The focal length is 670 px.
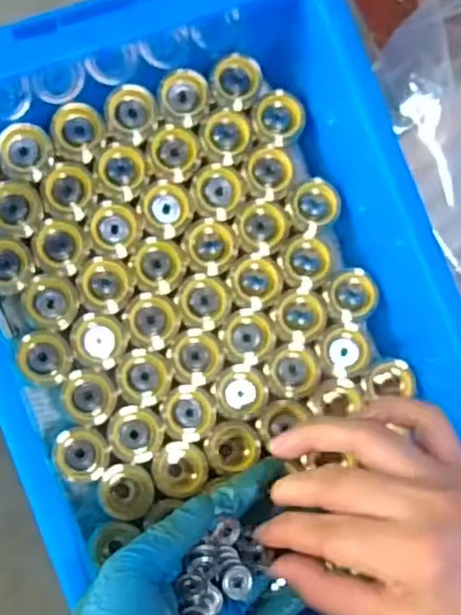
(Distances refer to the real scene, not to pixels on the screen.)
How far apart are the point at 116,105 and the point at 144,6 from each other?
0.049 meters

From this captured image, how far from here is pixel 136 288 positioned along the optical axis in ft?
1.250

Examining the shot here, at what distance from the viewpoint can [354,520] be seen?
27.3 centimetres

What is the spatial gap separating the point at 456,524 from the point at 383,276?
17.5 centimetres

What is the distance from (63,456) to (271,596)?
132 millimetres

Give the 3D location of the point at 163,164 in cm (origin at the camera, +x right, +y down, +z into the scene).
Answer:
(-4.0, -7.9, 40.0)

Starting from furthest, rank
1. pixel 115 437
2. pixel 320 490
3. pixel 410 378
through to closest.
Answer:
pixel 410 378
pixel 115 437
pixel 320 490

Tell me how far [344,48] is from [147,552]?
272mm

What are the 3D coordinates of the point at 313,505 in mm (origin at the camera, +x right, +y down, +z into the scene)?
(37, 86, 288)

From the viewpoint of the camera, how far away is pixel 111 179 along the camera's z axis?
38.9 cm

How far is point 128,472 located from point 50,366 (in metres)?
0.073

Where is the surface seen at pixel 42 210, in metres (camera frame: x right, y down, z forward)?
(-0.105, -0.053, 0.377)

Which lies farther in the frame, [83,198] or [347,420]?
[83,198]

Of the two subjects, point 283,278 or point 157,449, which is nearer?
point 157,449

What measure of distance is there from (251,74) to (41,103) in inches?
4.72

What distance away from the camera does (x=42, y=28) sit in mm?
354

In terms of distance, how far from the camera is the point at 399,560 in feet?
0.845

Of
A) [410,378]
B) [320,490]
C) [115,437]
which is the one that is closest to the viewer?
[320,490]

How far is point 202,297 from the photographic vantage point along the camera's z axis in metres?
0.385

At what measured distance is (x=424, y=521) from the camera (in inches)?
10.18

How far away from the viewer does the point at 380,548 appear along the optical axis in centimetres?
26.2

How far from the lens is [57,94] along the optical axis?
39.0 cm
